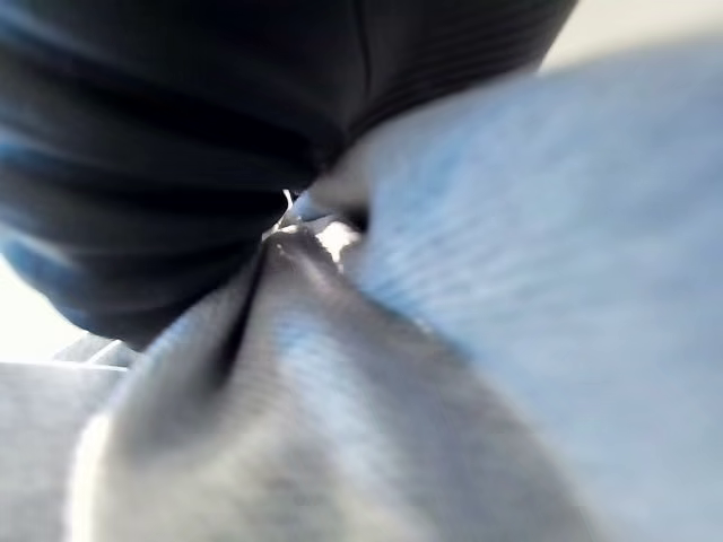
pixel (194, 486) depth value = 6.0 cm.
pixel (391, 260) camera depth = 6.5 cm.
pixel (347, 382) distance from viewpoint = 5.8 cm.
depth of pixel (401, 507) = 5.0 cm.
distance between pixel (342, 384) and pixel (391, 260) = 2.4 cm.
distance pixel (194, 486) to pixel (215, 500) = 0.5 cm.
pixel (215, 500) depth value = 5.8 cm.
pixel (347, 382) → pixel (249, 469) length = 2.3 cm.
